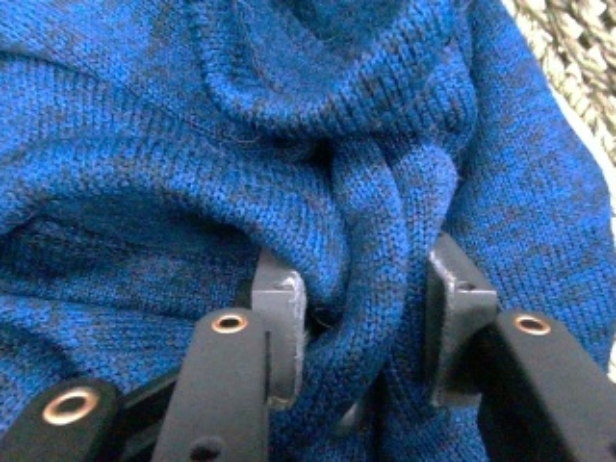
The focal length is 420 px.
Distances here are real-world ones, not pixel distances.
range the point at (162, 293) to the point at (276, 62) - 0.057 m
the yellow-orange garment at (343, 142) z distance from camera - Not visible
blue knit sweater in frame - Yes
